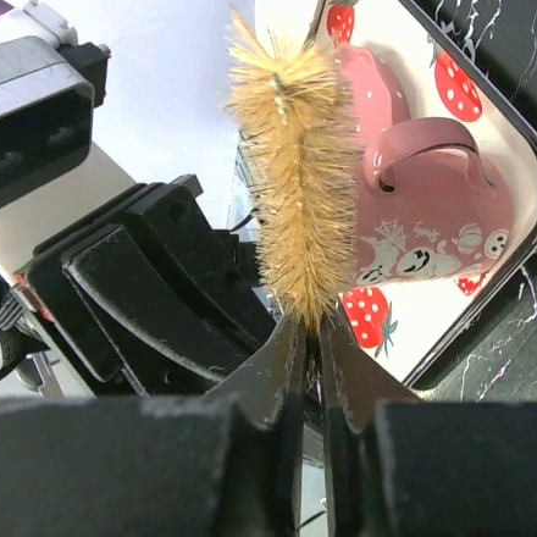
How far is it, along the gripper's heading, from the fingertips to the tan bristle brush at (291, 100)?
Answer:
1.2 cm
